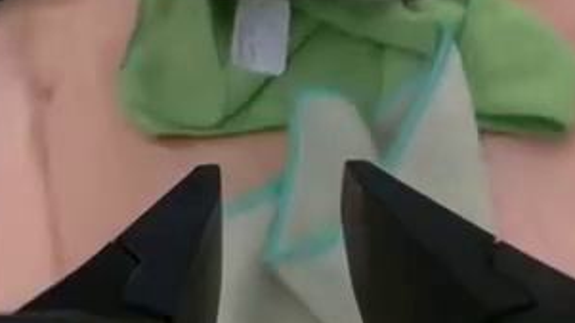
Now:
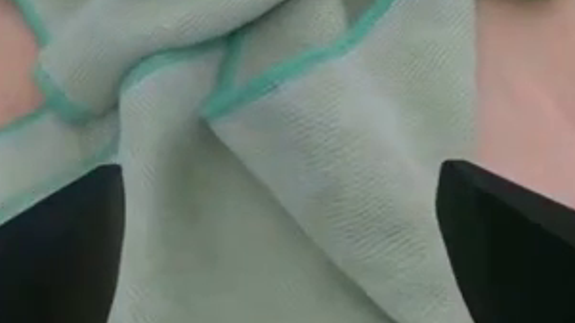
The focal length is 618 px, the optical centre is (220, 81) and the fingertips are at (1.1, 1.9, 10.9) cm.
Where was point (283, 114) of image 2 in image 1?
[340, 268]
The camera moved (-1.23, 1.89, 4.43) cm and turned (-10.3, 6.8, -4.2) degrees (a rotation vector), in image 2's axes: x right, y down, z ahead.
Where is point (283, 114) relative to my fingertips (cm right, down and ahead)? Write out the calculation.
Same point in image 1: (340, 268)
Lens distortion: small
Corrected for the turn = (340, 268) rotated by (10.3, -6.8, 4.2) degrees = (253, 155)
Disparity in y = 155 - 114 = 41 px
Pixels from centre = 155 - 81 = 74 px
Depth = (focal length × move down - pixels from centre × move ahead) / disparity = (618 × 1.89 - 74 × 4.43) / 41 = (1168.02 - 327.82) / 41 = 840.2 / 41 = 20.5 cm
Right of the camera = (x - centre x) × depth / focal length = (283 - 220) × 20.5 / 618 = 2.1 cm
Down from the camera = (y - centre y) × depth / focal length = (114 - 81) × 20.5 / 618 = 1.1 cm
From the fingertips = (right, down, depth) - fingertips = (2.1, 1.1, 20.5) - (1.1, 1.9, 10.9) = (1.0, -0.8, 9.6) cm
Between the fingers? no
